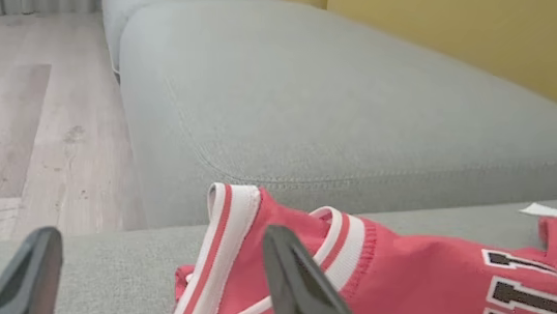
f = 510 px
Question: Of pixel (241, 226) and pixel (479, 58), which sits deeper in the scene?
A: pixel (479, 58) B: pixel (241, 226)
Answer: A

Question: does pixel (20, 72) sit further than 1 m away from the lens
A: No B: Yes
Answer: B

Question: If you measured straight from pixel (241, 226) to pixel (479, 58) with a ruler, what would you get?
A: 1.742 m B: 0.892 m
Answer: B

Question: Please verify whether the lens is less than 0.9 m from pixel (528, 161).
A: No B: Yes
Answer: B

Question: How far is pixel (63, 98) from me, looking through this camera?
A: 2.925 m B: 5.078 m C: 1.685 m
Answer: C

Question: How far off is pixel (28, 115) from whoever took this picture?
A: 1.510 m B: 3.041 m
Answer: A

Question: I'd like the distance from the camera to pixel (0, 226).
A: 0.946 m B: 0.627 m
Answer: A

Question: Pixel (28, 115) to pixel (20, 72), how far?
A: 0.561 m B: 0.113 m C: 0.329 m D: 0.193 m
Answer: A

